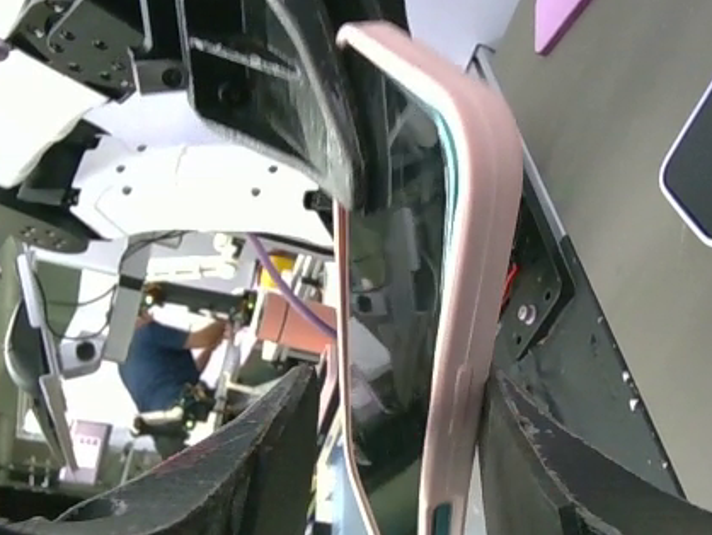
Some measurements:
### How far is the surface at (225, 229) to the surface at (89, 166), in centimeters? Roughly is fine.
11 centimeters

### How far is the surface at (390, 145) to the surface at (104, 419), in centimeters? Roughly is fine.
372 centimeters

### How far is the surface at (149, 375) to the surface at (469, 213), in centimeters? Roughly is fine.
317 centimeters

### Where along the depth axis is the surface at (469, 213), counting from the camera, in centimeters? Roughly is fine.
11 centimeters

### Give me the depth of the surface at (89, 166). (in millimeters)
495 millimeters

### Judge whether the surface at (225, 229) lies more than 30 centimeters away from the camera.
yes

